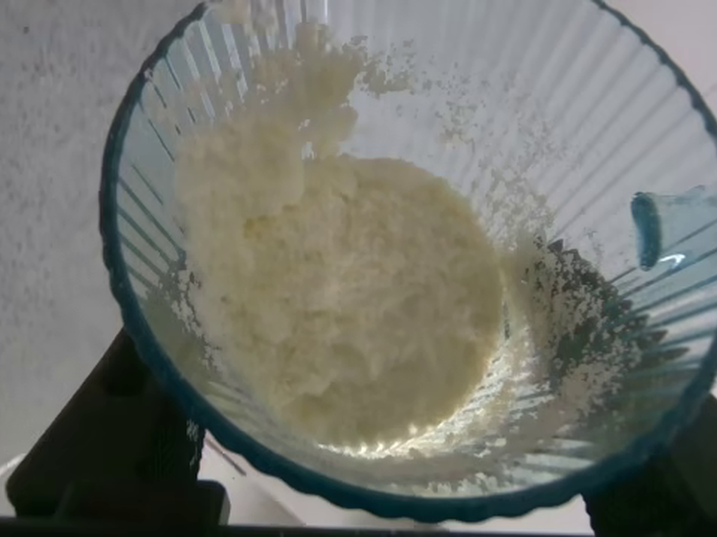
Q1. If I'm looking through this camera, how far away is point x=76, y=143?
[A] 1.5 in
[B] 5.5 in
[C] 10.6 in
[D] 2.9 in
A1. [C] 10.6 in

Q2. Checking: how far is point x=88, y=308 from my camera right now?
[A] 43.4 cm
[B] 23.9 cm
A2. [A] 43.4 cm

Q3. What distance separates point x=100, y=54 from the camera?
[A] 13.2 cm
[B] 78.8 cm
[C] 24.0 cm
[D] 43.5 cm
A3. [C] 24.0 cm

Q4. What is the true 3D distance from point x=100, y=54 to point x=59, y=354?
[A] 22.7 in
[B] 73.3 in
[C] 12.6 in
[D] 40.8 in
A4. [C] 12.6 in

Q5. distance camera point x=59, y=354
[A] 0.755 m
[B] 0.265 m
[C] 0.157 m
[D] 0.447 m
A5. [D] 0.447 m

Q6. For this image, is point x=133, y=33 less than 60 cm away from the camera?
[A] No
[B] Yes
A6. [B] Yes

